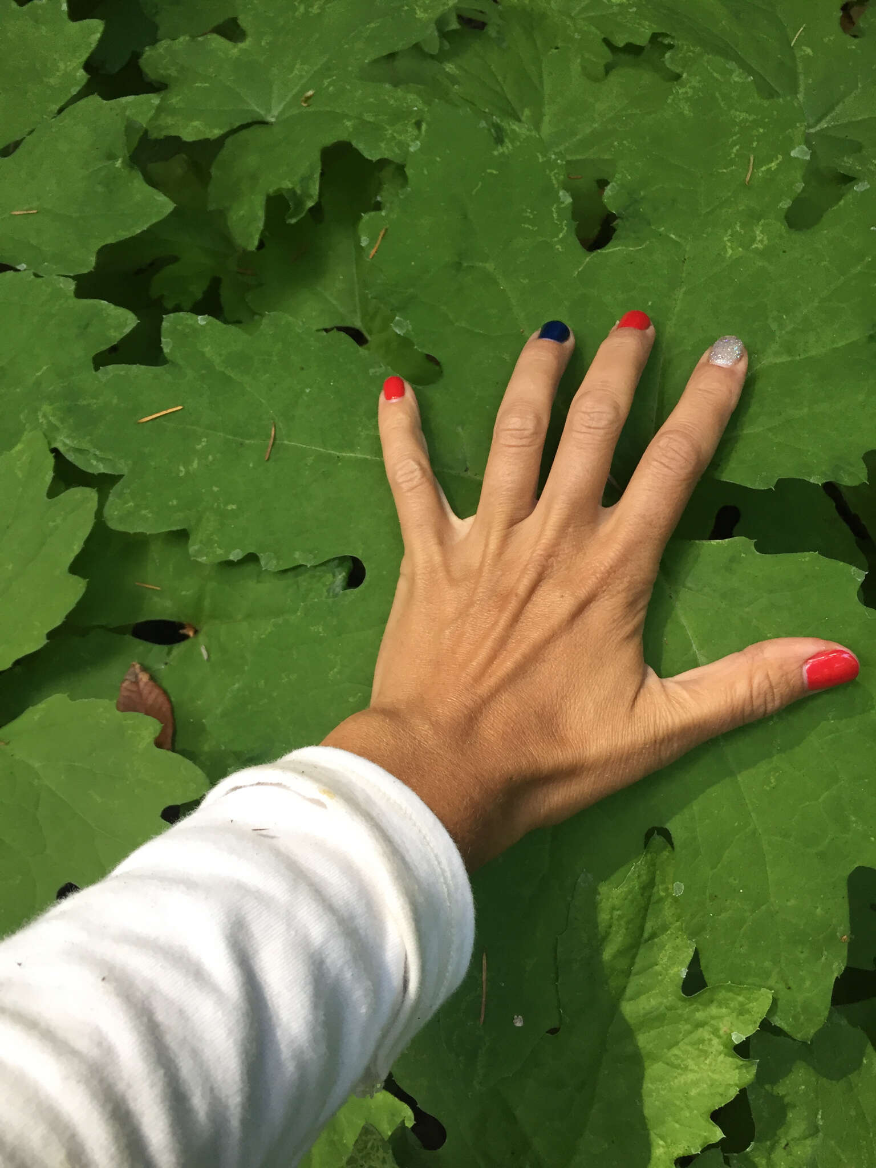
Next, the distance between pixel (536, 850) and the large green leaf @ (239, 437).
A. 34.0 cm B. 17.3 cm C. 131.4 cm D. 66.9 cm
B
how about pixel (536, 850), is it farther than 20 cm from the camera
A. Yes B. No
A
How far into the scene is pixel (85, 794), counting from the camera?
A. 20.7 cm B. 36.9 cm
B
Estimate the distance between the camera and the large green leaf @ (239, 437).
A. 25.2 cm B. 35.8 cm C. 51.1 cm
B
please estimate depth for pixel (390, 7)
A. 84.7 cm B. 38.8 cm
B
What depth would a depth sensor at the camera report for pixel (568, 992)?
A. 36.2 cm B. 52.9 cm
A
